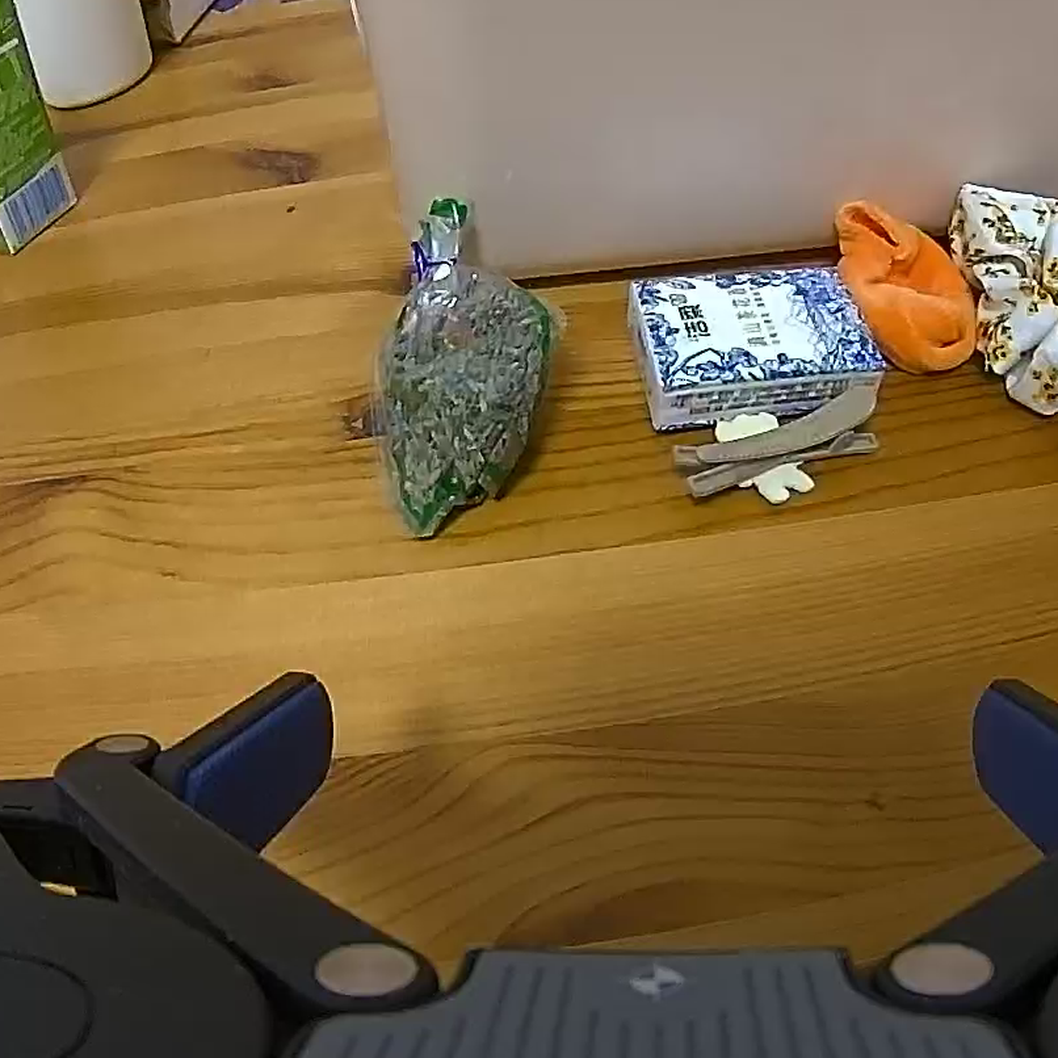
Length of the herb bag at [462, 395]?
Estimated 7.5 centimeters.
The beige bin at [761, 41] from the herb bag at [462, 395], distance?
~12.5 centimeters
